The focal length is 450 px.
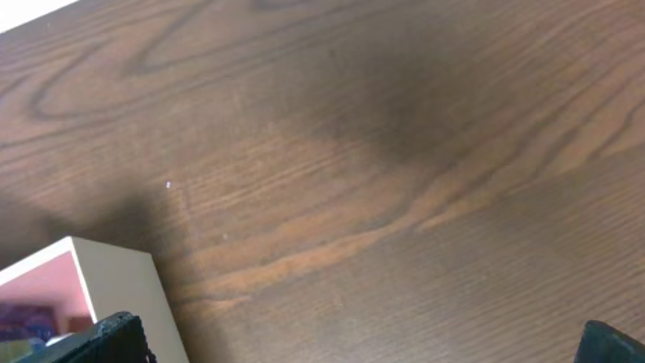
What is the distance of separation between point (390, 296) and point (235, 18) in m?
0.294

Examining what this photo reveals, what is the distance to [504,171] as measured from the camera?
1.123 ft

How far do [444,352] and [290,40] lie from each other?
11.65 inches

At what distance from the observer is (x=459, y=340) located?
315mm

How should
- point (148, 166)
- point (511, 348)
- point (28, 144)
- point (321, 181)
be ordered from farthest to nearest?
point (28, 144) → point (148, 166) → point (321, 181) → point (511, 348)

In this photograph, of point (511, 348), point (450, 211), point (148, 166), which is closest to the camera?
point (511, 348)

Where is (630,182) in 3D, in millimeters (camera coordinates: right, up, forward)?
(233, -1, 321)

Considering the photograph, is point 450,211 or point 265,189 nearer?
point 450,211

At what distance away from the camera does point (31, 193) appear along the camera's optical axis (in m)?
0.423

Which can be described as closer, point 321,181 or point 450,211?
point 450,211

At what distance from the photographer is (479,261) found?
0.327 m

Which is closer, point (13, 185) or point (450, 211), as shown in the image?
point (450, 211)

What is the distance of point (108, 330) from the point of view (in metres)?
0.087

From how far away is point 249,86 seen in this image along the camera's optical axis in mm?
411

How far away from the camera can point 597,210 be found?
320 millimetres

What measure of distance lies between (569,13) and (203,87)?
1.076 feet

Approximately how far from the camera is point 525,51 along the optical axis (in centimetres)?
36.7

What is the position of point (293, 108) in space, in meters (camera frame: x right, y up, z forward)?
(-0.024, 0.064, 0.395)

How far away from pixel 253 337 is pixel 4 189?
0.906 ft

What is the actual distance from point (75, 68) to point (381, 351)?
1.283ft

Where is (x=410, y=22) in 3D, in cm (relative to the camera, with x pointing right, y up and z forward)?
(7.9, 14.1, 39.7)

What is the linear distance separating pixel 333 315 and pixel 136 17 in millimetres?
348

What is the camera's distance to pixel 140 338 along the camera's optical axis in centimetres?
9.8
